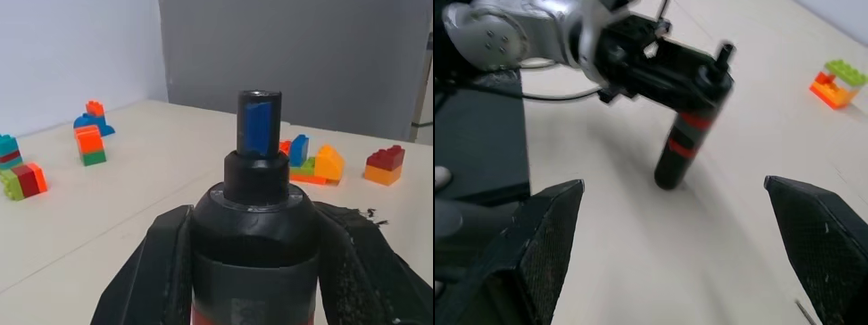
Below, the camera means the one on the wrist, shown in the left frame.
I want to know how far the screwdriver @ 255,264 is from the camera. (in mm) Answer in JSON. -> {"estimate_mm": 77}
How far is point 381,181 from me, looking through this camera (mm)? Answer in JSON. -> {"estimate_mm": 401}
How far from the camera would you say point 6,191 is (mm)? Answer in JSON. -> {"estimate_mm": 418}
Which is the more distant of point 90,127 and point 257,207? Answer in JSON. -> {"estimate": "point 90,127"}
